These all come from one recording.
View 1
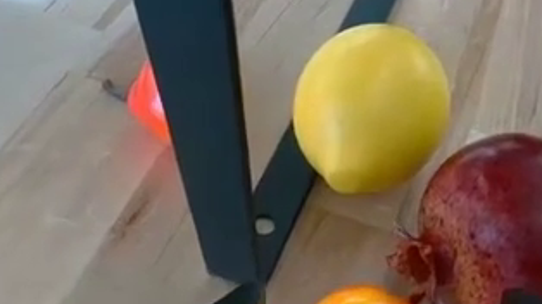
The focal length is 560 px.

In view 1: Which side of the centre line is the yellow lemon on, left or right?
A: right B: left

A

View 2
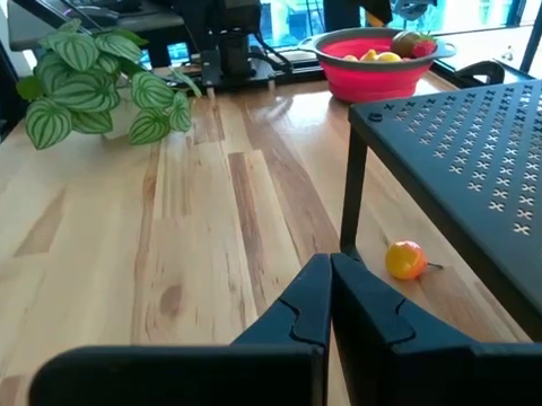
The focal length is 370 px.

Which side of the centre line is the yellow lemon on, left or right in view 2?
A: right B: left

A

